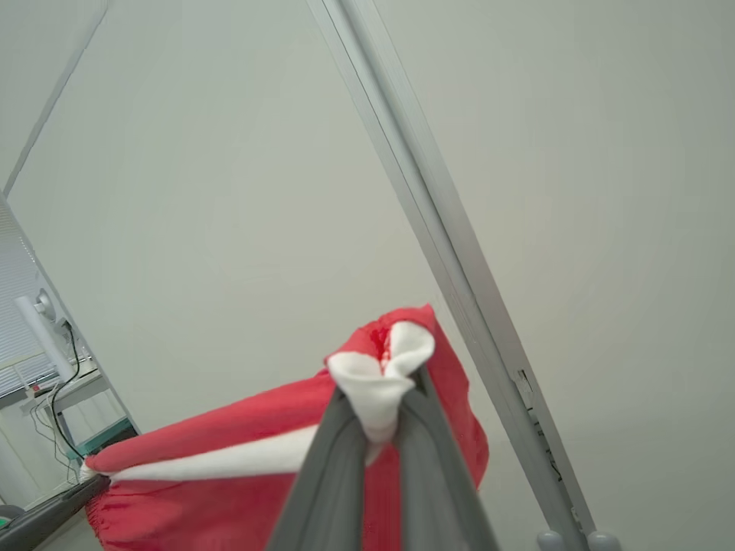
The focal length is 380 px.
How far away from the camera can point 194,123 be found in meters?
0.569

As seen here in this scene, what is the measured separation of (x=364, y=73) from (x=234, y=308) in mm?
406

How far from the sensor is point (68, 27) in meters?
0.628

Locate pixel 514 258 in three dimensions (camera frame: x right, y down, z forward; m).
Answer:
(0.168, -0.019, 0.429)

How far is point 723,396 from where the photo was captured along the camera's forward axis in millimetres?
370

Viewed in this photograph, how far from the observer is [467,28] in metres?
0.395

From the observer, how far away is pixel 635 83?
13.67 inches

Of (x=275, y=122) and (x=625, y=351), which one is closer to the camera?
(x=625, y=351)

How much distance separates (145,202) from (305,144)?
336mm

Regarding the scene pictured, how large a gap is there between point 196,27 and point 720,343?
0.730m

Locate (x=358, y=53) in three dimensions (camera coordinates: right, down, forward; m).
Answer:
(-0.010, -0.249, 0.441)

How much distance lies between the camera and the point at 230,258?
0.608 meters

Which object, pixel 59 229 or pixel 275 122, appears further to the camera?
pixel 59 229

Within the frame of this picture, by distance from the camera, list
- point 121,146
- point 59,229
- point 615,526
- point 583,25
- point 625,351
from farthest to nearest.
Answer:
point 59,229 → point 121,146 → point 615,526 → point 625,351 → point 583,25

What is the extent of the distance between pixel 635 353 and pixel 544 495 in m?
0.243

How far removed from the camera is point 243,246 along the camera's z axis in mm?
592

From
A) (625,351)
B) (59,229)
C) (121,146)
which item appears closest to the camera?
(625,351)

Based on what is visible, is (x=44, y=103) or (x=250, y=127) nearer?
(x=250, y=127)

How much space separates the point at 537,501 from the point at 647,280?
33.9cm

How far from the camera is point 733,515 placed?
0.390m

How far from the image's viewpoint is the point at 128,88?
60.5 centimetres

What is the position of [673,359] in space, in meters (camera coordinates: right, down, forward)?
(0.329, 0.090, 0.383)

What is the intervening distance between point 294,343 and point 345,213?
23.1 cm
